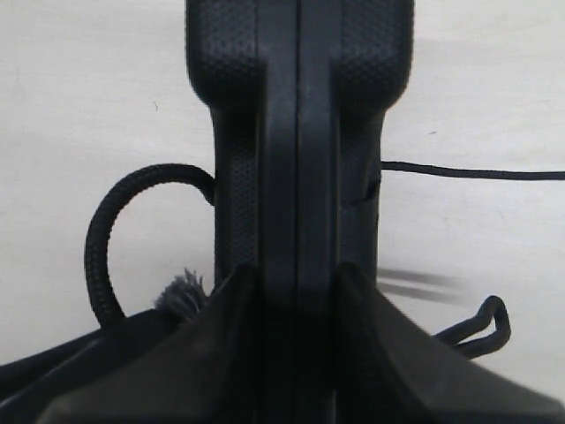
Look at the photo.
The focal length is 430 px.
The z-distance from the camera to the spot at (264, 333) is 10.7 centimetres.
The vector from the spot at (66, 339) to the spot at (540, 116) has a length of 38.9 centimetres.
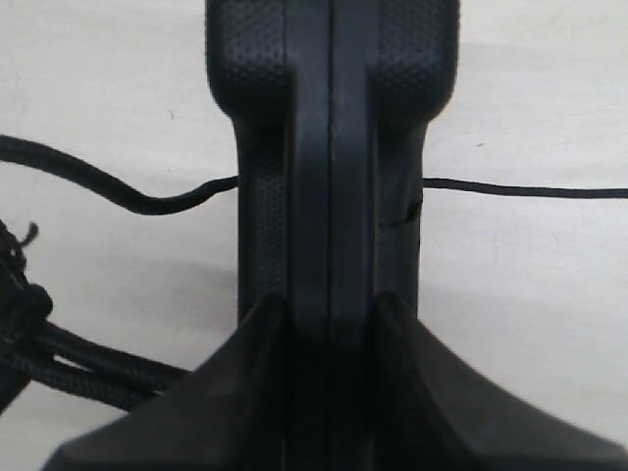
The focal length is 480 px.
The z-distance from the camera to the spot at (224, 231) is 33.1 centimetres.
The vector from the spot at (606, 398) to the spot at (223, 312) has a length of 25.5 centimetres.
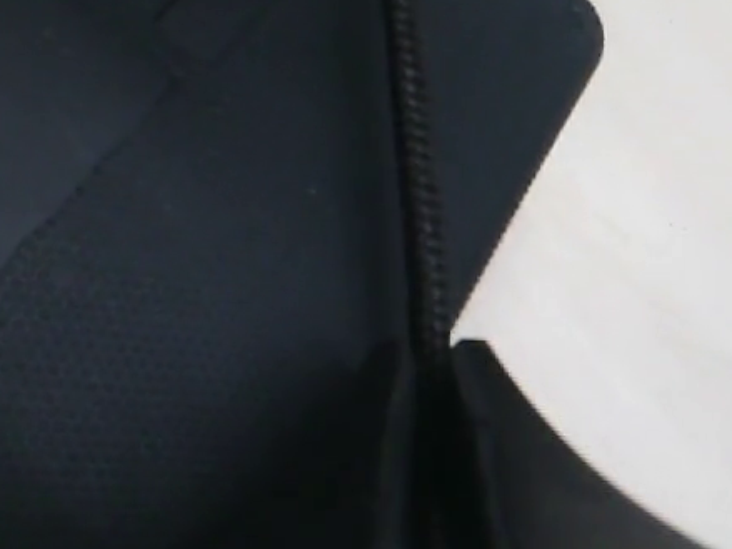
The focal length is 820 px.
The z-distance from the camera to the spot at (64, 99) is 12.6 centimetres.
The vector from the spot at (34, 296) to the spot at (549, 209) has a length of 16.5 centimetres.
